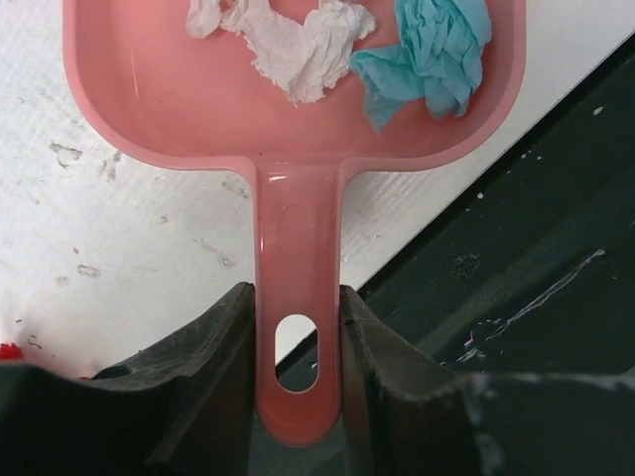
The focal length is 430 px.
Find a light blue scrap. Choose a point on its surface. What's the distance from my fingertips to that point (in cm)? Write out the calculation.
Where the fingertips would meet: at (296, 292), depth ≈ 14.9 cm
Light blue scrap: at (433, 56), depth ≈ 12.8 cm
Forward = object depth - fingertip depth = 12.8 - 14.9 = -2.1 cm
Right of the fingertips ≈ 4.2 cm
Down from the fingertips ≈ -7.3 cm
Distance = √(forward² + right² + down²) = √((-2.1)² + 4.2² + (-7.3)²) = 8.7 cm
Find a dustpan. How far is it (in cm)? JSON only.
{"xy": [190, 89], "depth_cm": 15.9}
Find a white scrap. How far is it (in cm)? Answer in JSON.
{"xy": [300, 44], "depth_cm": 15.4}
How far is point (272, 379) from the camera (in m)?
0.123
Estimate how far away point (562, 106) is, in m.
0.179
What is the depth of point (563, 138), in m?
0.184
